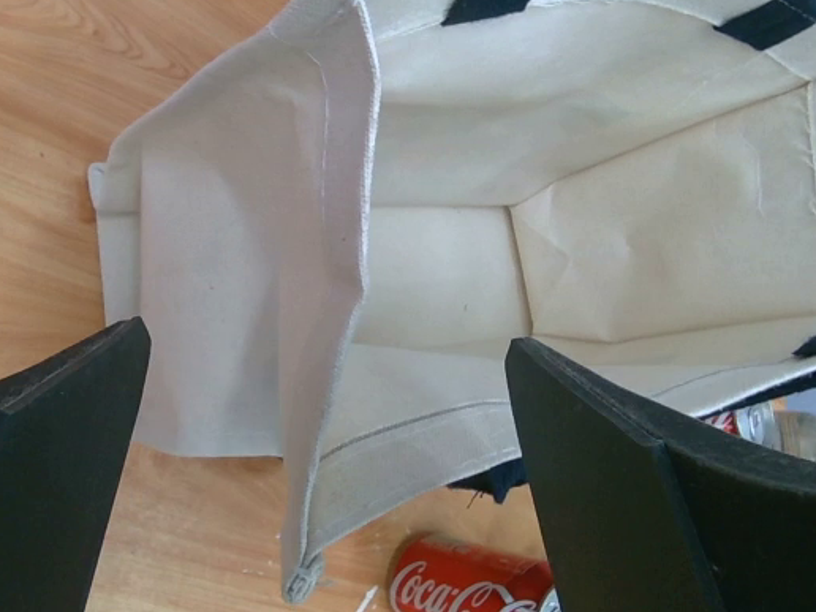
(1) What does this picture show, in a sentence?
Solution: It shows a gripper's dark fingers in front of an open, pale cloth bag on a wooden surface, with a red Coca-Cola can nearby.
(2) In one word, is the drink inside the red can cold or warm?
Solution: Unknown
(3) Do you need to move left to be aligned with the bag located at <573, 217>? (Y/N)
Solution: N
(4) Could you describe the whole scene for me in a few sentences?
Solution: An open, cream-coloured fabric bag with dark strips of cloth lies on a wooden surface, and its inside is empty. A red Coca-Cola can lies near the bottom of the view, and part of another can shows at the right. Two dark gripper fingers reach in from the lower left and lower right.
